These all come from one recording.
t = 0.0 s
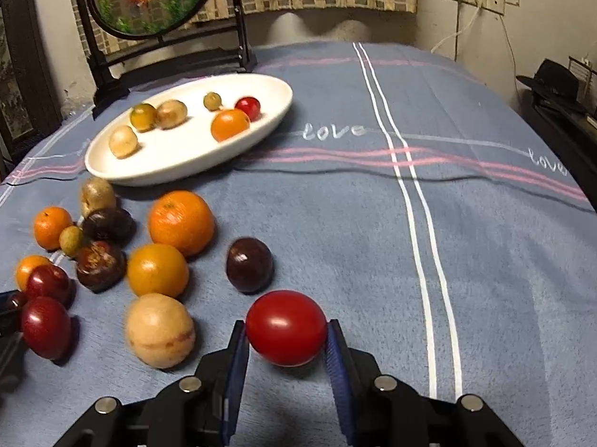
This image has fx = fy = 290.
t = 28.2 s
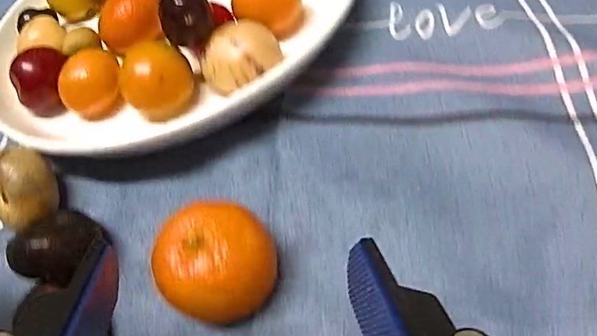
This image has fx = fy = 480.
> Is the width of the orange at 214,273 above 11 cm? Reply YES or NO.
NO
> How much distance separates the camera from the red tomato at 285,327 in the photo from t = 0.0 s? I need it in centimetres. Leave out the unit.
10.6
